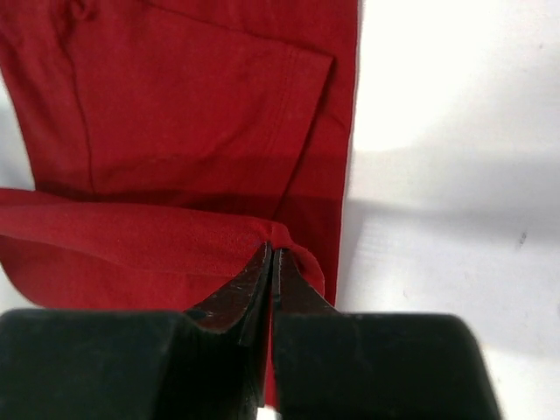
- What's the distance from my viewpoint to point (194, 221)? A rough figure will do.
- Approximately 188 millimetres
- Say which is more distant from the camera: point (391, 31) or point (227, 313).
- Point (391, 31)
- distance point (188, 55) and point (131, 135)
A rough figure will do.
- Approximately 71 millimetres
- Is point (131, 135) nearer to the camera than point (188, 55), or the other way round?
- Point (188, 55)
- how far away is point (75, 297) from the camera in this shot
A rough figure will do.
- Approximately 272 millimetres
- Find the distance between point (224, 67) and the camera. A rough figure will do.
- Approximately 192 millimetres
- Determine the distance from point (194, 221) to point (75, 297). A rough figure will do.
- Approximately 159 millimetres
